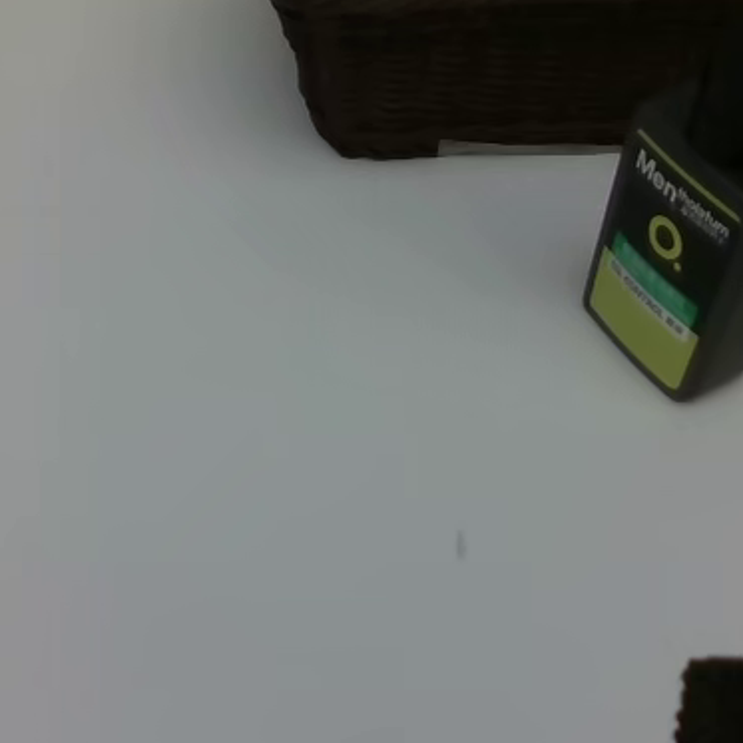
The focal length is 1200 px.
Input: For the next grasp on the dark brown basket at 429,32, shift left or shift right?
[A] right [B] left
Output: A
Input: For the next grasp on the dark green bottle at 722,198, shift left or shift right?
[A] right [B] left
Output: A
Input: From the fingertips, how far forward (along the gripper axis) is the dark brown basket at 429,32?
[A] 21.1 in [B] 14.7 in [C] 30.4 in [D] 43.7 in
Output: B
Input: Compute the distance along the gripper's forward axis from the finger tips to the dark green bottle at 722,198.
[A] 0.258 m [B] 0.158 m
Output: A
